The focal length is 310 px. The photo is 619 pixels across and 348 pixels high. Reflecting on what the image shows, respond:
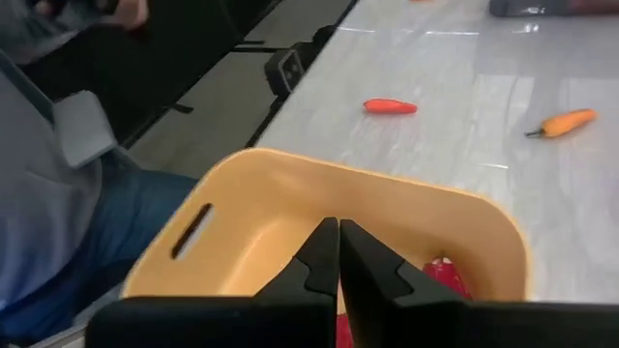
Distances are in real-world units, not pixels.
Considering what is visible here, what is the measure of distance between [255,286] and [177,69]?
7.364 feet

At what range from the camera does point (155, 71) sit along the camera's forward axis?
6.614 feet

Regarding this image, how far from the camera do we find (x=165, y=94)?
2.12 m

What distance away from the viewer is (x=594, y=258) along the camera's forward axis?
216 mm

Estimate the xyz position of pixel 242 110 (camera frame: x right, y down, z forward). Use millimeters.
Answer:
(-407, -391, 1893)

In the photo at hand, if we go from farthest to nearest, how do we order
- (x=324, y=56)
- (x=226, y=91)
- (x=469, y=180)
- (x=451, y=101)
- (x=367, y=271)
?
(x=226, y=91)
(x=324, y=56)
(x=451, y=101)
(x=469, y=180)
(x=367, y=271)

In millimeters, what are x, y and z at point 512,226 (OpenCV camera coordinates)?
(104, 26, 161)

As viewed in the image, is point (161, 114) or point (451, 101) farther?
point (161, 114)

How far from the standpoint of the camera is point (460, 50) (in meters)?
0.40

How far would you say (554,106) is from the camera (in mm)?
309

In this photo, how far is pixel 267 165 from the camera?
242 mm

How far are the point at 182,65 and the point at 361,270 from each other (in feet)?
7.92

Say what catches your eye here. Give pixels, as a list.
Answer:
- grey sleeve (58,207)

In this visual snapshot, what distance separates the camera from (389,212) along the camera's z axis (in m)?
0.22

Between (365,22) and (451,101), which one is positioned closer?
(451,101)

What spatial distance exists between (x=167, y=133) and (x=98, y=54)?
548mm

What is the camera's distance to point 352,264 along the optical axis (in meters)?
0.08

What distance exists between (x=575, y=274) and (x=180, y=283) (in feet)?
0.89
